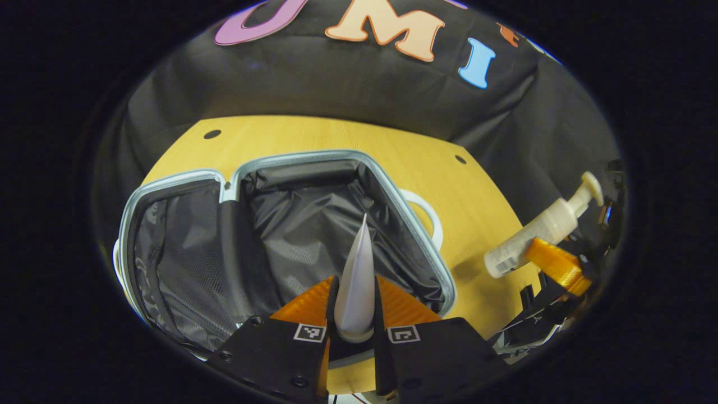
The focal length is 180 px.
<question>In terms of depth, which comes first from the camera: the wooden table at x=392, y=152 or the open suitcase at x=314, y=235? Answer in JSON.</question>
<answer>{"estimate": "open suitcase"}</answer>
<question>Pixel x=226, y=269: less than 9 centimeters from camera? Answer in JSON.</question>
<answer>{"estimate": false}</answer>
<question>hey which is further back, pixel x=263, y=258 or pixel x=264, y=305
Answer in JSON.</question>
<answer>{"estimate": "pixel x=263, y=258"}</answer>
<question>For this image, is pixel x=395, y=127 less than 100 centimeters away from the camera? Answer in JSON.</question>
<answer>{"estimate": true}</answer>
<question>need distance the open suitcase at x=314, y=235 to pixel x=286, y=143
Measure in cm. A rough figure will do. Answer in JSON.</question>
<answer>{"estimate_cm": 29}</answer>
